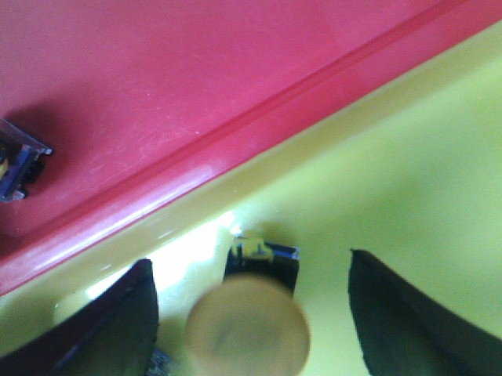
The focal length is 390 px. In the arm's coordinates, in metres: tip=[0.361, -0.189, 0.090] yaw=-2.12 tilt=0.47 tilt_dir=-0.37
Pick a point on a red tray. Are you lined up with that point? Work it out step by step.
Red tray: at (150, 95)
Where the gripper would land: (262, 275)
Gap right in the picture ≈ -0.059 m
Gap up in the picture ≈ 0.082 m
Picture right, in the arm's axes = (cos(yaw), sin(yaw)) = (cos(-2.12), sin(-2.12)) = (-0.522, -0.853)
Picture up, in the arm's axes = (-sin(yaw), cos(yaw)) = (0.853, -0.522)
Move = gap right · picture right + gap up · picture up = -0.059 · (-0.522, -0.853) + 0.082 · (0.853, -0.522) = (0.101, 0.008) m
Goal = tip + move = (0.361, -0.189) + (0.101, 0.008) = (0.462, -0.181) m
Length of the move = √(0.101² + 0.008²) = 0.101 m
Lined up (within 0.02 m)? 0.101 ≥ 0.02, so no
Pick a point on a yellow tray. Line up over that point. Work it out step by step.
Yellow tray: at (394, 178)
Where the gripper would land: (262, 275)
Gap right in the picture ≈ 0.061 m
Gap up in the picture ≈ 0.038 m
Picture right, in the arm's axes = (cos(yaw), sin(yaw)) = (cos(-2.12), sin(-2.12)) = (-0.522, -0.853)
Picture up, in the arm's axes = (-sin(yaw), cos(yaw)) = (0.853, -0.522)
Move = gap right · picture right + gap up · picture up = 0.061 · (-0.522, -0.853) + 0.038 · (0.853, -0.522) = (0.001, -0.072) m
Goal = tip + move = (0.361, -0.189) + (0.001, -0.072) = (0.362, -0.261) m
Length of the move = √(0.001² + (-0.072)²) = 0.072 m
Lined up already (within 0.02 m)? 0.072 ≥ 0.02, so no
